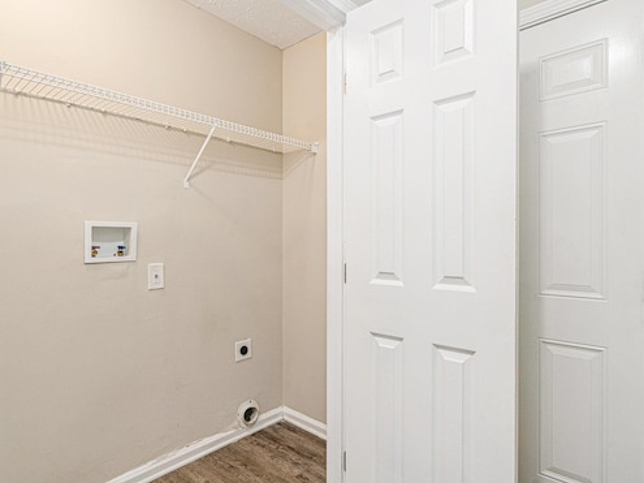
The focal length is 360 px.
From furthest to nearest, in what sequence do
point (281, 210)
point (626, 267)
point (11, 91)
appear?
point (281, 210) > point (11, 91) > point (626, 267)

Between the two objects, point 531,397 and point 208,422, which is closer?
point 531,397

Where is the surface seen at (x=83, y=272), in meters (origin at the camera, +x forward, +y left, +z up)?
(1.74, 1.12, -0.15)

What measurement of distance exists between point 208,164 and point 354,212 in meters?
1.15

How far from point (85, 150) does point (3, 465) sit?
1379mm

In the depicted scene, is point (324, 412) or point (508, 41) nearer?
point (508, 41)

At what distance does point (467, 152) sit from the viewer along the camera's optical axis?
1122 millimetres

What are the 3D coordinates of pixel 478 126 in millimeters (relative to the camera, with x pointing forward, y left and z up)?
(1091, -483, 354)

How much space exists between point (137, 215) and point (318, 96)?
4.38ft

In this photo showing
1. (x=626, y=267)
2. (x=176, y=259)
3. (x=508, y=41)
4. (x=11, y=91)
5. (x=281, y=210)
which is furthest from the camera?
(x=281, y=210)

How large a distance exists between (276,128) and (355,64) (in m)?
1.24

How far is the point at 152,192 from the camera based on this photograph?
195 centimetres

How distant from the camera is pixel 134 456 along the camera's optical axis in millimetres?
1899

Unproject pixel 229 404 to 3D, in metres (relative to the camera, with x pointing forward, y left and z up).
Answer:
(2.29, 0.58, -1.02)

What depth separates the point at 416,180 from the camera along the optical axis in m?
1.23

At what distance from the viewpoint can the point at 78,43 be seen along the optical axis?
5.60ft

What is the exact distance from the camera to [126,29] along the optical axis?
1855 millimetres

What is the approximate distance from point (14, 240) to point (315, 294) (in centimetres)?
155

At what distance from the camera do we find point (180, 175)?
6.77 ft

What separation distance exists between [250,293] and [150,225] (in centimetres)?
77

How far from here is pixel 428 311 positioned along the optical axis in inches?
47.7

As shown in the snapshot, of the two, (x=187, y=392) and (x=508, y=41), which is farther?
(x=187, y=392)

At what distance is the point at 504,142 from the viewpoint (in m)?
1.04
